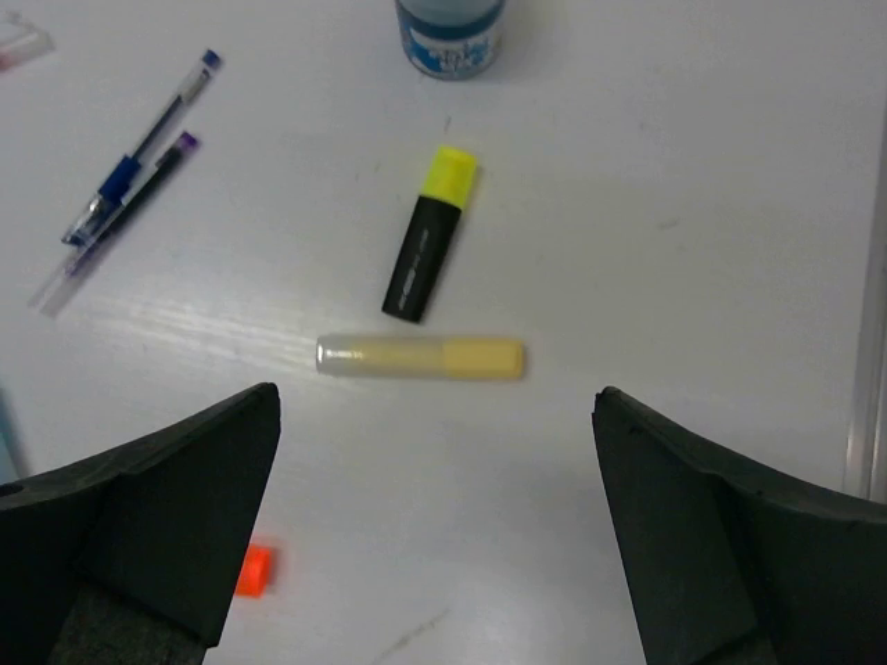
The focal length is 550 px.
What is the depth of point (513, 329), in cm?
32.3
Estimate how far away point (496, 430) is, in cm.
31.6
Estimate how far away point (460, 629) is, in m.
0.30
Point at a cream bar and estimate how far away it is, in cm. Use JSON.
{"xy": [419, 358], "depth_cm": 30.9}
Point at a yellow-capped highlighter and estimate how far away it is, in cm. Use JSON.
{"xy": [431, 233], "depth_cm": 31.6}
